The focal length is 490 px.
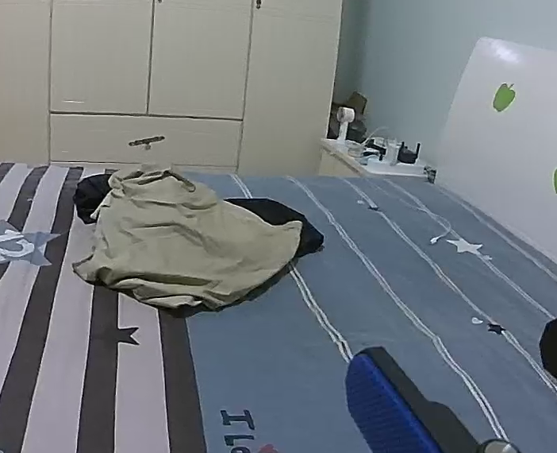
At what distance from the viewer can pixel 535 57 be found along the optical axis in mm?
1305

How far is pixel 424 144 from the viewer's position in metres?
1.96

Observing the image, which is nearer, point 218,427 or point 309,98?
point 218,427

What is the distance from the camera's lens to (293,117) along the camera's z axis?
203.7 centimetres

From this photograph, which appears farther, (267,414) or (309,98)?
(309,98)

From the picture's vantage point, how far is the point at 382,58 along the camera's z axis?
230.7 centimetres

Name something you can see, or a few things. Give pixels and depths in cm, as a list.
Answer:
- bed (316, 438): 55.9 cm
- crumpled khaki garment (190, 243): 85.2 cm

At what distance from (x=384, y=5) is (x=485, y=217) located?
136.0 centimetres

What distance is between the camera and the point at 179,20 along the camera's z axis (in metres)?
1.76

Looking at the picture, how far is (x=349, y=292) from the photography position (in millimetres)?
887

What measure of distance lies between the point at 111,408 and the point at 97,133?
1509 mm

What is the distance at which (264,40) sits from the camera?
1.89m

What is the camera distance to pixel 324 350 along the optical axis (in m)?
0.72

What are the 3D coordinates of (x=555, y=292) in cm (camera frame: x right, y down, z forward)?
(67.7, 16.0, 102.3)

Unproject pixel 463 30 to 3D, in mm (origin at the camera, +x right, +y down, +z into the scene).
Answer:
(749, -709, 1666)

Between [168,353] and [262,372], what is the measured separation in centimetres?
13.3

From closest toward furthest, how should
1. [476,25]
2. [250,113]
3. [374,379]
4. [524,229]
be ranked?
1. [374,379]
2. [524,229]
3. [476,25]
4. [250,113]

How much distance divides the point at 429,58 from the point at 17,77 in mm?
1692
